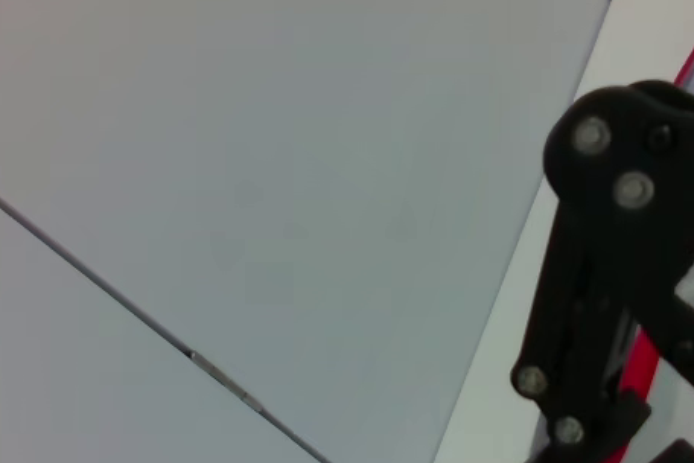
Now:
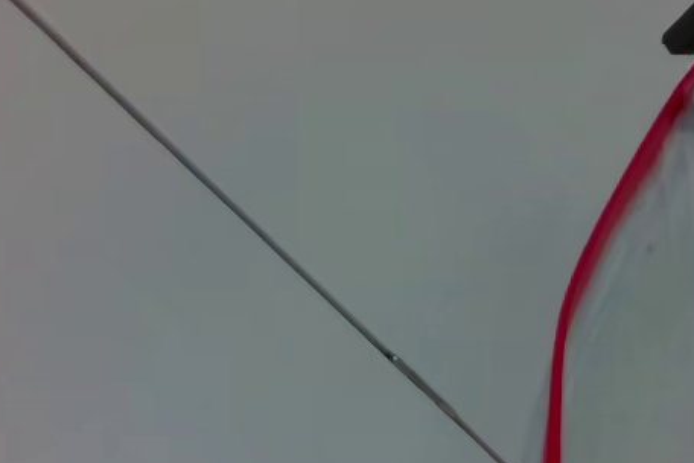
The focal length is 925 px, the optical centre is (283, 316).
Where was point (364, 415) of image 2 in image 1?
[160, 415]
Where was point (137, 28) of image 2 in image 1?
out of view
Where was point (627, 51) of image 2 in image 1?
[430, 26]
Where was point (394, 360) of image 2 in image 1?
[194, 356]
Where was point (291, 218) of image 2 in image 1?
[66, 210]
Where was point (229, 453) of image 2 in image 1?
out of view
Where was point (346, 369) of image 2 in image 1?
[137, 368]
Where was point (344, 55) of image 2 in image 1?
[120, 31]
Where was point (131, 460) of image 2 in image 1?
out of view
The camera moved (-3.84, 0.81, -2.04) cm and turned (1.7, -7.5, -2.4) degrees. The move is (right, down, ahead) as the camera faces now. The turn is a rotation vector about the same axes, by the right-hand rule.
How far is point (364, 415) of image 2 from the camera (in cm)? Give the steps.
Match in image 1: (160, 415)
Lens distortion: small
Without the rotation = (160, 415) rotated by (-1.7, 7.5, 2.4) degrees = (277, 439)
Shift in x = 277 − 364 = -87 px
Pixels from centre = 277 − 283 = -6 px
Depth = (focal length × move right − pixels from centre × move ahead) ÷ shift = (925 × (-3.84) − (-6) × (-2.04)) ÷ (-87) = (-3552 − 12.24) ÷ (-87) = -3564.24 ÷ (-87) = 41.0 cm
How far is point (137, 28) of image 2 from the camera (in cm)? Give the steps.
Match in image 1: out of view, so can't triangulate
Depth ≈ 35.7 cm
